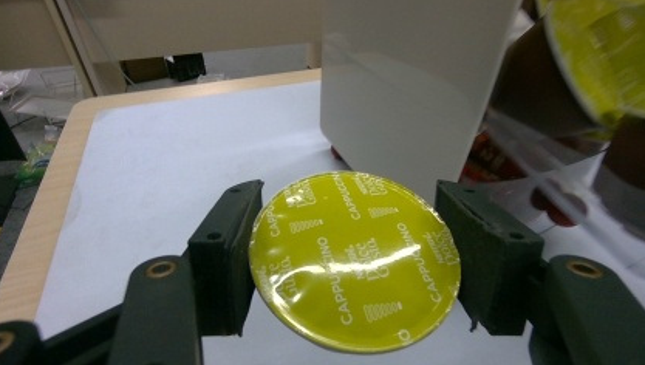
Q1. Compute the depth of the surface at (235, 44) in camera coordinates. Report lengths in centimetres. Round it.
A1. Approximately 158 centimetres.

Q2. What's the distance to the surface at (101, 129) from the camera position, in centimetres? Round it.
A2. Approximately 33 centimetres.

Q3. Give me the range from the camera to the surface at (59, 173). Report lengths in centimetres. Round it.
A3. Approximately 31 centimetres.

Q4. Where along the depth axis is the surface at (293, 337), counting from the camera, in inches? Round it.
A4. Approximately 7 inches.

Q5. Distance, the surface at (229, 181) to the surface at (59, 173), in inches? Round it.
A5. Approximately 7 inches.

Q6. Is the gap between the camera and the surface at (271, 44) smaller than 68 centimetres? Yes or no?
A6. No.

